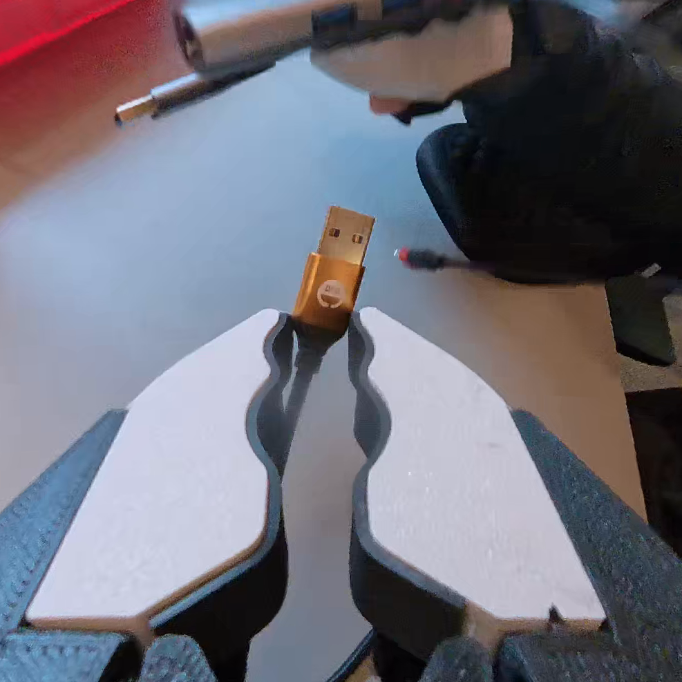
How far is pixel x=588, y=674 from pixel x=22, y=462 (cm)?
approx. 18.9 cm
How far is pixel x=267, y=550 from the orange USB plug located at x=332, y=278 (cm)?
approx. 8.0 cm
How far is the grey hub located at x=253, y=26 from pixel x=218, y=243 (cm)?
approx. 14.2 cm
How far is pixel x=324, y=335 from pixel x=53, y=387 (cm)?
approx. 12.5 cm
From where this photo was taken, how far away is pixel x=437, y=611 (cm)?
approx. 6.6 cm
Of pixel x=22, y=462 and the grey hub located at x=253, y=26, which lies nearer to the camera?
the grey hub located at x=253, y=26
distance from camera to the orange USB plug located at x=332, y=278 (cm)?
approx. 13.8 cm
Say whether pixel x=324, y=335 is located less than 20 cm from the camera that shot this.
yes
